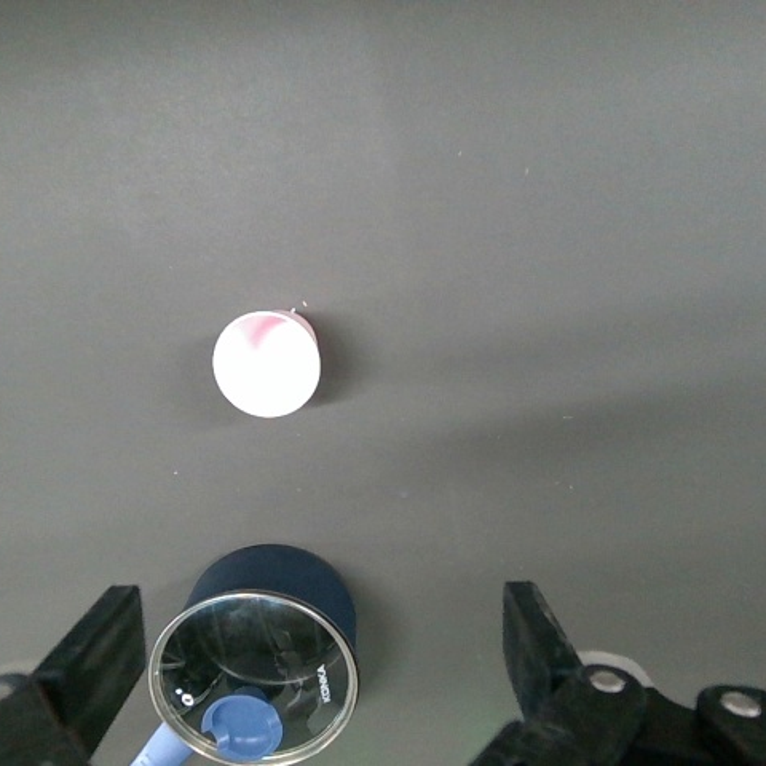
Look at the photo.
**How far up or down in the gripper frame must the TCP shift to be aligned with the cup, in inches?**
Up 2 inches

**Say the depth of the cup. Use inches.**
18 inches

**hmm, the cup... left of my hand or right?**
Left

